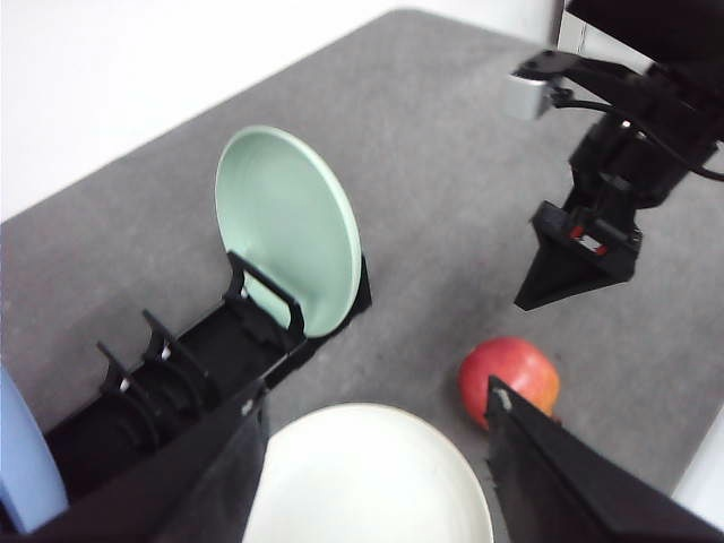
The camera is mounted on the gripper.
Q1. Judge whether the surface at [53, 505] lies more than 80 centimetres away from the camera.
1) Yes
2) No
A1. 2)

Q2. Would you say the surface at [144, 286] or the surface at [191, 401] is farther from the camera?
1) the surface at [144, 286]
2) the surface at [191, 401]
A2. 1)

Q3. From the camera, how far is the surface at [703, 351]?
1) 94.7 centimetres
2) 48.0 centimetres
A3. 2)

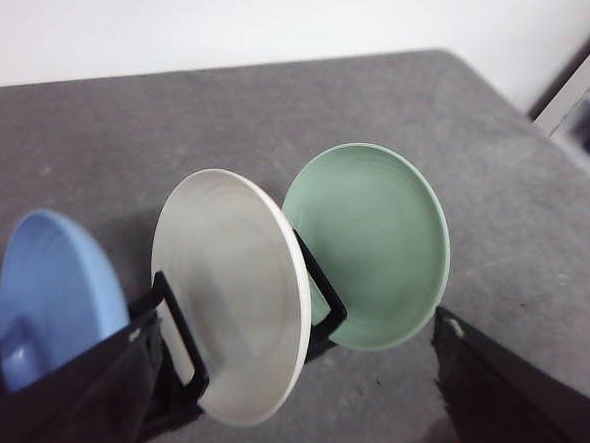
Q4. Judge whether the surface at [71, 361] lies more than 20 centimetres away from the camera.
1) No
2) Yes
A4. 1)

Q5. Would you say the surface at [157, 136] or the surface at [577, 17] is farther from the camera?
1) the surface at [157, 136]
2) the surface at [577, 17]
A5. 2)

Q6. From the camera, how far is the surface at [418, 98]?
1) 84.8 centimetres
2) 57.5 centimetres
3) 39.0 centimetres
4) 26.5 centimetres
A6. 1)

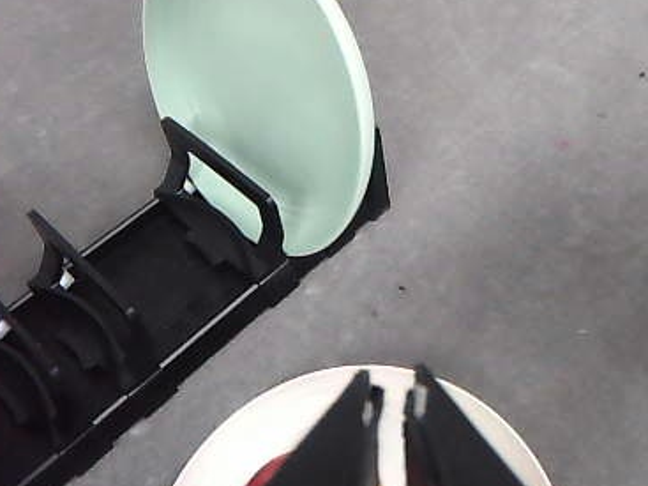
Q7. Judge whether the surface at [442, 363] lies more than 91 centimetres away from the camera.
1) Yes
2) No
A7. 2)

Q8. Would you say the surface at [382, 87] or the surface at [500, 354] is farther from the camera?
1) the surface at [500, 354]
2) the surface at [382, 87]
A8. 2)

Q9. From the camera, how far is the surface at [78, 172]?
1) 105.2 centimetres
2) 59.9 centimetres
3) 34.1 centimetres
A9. 2)

